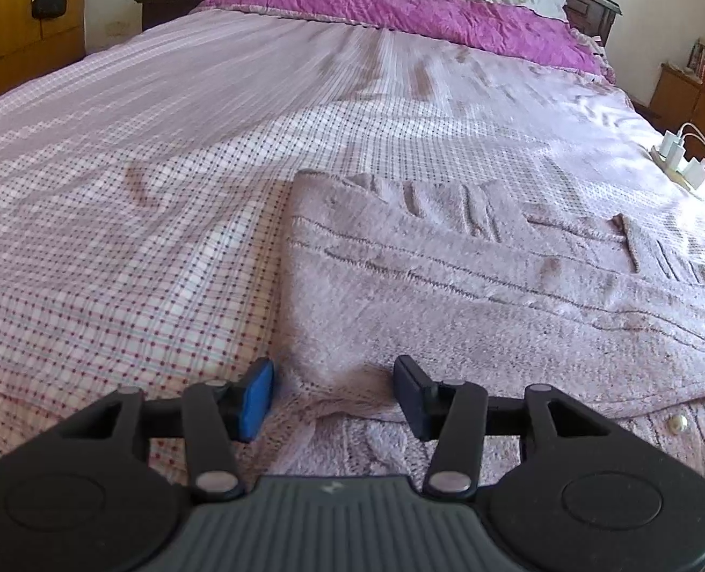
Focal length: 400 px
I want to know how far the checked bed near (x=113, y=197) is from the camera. 244 millimetres
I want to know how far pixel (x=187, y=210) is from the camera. 244 millimetres
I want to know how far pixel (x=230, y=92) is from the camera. 451 millimetres
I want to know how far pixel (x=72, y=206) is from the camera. 228 millimetres
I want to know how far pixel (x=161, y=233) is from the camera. 222 millimetres
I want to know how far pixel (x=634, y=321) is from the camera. 221 millimetres
